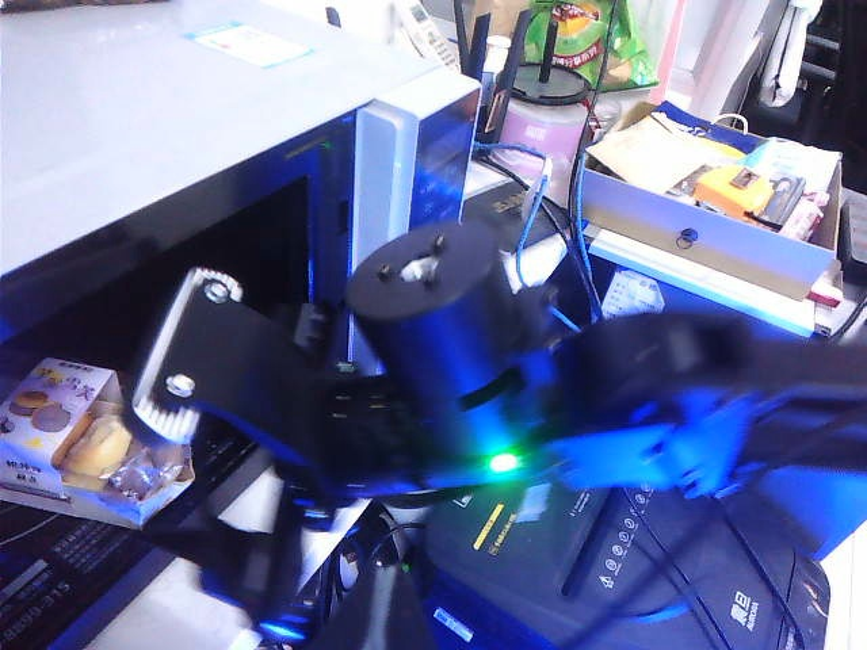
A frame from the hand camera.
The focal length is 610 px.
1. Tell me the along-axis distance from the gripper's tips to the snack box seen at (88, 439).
Looking down the gripper's axis, the fingertips are behind the snack box seen at (88, 439) by 203 millimeters.
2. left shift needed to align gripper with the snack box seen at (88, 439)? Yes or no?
yes
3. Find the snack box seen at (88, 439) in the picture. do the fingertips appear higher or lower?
In the picture, the fingertips appear lower than the snack box seen at (88, 439).
